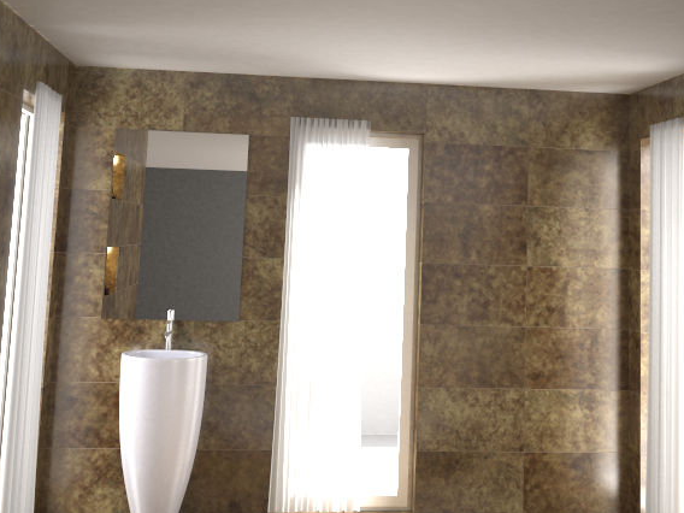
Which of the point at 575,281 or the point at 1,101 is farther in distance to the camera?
the point at 575,281

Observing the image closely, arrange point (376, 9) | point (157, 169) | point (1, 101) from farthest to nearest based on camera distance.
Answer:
point (157, 169) > point (1, 101) > point (376, 9)

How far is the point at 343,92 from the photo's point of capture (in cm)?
617

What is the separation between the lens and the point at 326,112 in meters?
6.17

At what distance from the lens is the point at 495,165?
20.5 feet

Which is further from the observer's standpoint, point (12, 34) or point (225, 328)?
point (225, 328)

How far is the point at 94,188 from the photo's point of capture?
6.08 metres

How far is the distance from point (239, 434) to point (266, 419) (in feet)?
0.56

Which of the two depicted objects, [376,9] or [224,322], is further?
[224,322]

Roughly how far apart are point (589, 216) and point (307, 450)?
2.15 metres

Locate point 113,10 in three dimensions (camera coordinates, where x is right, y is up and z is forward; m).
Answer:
(-0.98, 1.06, 4.43)

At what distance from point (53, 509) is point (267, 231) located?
6.20 ft

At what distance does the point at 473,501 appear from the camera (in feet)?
20.6

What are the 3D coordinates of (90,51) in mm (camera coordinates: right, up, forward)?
(-1338, 1093, 5529)

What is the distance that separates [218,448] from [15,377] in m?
1.49

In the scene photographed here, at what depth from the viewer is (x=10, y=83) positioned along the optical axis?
4610 millimetres

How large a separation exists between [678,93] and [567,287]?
55.1 inches

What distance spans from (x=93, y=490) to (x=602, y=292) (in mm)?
3121

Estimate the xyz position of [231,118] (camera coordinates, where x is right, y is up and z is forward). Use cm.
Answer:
(-65, 81, 613)

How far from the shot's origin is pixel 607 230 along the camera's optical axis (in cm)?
630

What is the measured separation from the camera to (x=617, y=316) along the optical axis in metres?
6.32

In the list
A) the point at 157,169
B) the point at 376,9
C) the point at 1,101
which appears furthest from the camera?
the point at 157,169

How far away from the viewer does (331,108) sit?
6168mm
